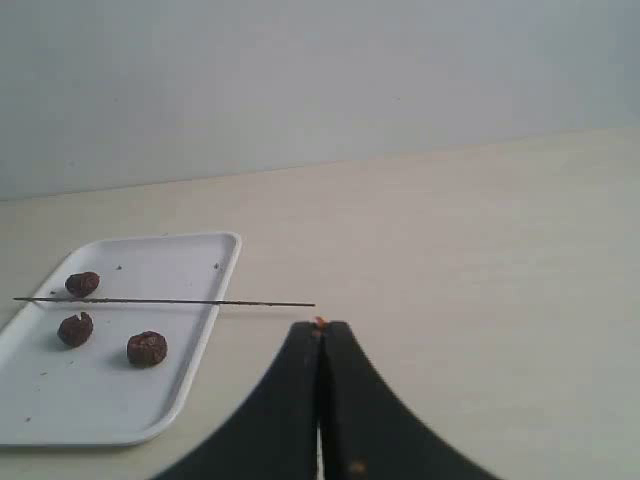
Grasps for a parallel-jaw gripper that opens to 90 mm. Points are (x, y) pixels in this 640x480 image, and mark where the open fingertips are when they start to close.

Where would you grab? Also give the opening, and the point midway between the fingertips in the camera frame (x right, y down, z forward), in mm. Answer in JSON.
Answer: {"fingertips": [[50, 351], [107, 322]], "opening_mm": 49, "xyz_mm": [-209, 101, 435]}

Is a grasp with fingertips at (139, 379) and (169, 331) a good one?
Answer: Yes

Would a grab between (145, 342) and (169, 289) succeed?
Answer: No

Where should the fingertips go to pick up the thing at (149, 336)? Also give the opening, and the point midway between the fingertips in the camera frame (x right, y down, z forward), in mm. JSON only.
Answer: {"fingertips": [[137, 375], [162, 333]], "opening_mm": 46, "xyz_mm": [-138, 109, 406]}

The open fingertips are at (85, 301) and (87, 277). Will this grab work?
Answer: Yes

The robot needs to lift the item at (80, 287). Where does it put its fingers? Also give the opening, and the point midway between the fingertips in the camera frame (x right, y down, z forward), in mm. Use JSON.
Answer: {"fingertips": [[81, 309], [89, 270]], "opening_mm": 66, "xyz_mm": [-233, 68, 497]}

